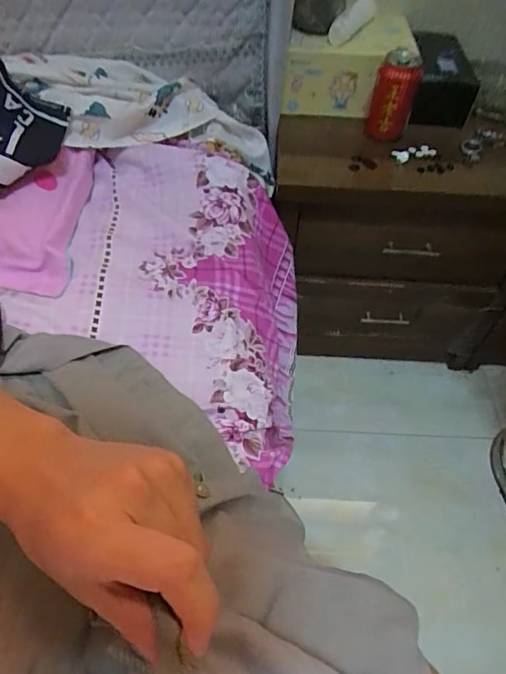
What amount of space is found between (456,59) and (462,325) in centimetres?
46.4

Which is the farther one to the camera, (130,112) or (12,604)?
(130,112)

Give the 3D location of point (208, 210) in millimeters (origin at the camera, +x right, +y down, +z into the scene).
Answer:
(-60, -171, 638)

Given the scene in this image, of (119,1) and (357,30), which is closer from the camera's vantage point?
(119,1)

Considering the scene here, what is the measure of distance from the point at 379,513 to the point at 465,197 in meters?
0.59

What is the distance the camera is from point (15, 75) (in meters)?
0.64

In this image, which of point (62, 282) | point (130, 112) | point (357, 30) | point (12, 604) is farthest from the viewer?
point (357, 30)

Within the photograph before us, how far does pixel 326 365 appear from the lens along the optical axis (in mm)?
1056

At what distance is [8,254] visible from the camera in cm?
57.5

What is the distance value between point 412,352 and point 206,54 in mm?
700

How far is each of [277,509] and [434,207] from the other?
1.680 ft

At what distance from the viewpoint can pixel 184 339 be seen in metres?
0.54

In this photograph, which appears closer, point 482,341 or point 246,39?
point 246,39

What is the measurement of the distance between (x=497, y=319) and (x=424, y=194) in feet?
1.16

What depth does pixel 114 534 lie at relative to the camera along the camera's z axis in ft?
0.62

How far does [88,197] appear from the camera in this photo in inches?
25.67

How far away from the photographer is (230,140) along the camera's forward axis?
712mm

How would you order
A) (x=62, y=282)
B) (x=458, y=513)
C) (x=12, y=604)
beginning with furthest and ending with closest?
(x=458, y=513) → (x=62, y=282) → (x=12, y=604)

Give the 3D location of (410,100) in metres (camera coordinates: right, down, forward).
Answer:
(0.236, -0.355, 0.713)

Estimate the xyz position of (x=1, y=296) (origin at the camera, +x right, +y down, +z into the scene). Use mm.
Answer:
(-292, -47, 551)

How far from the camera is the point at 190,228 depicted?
0.62 meters

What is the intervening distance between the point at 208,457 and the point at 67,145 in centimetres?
46.9

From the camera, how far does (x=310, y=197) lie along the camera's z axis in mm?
721
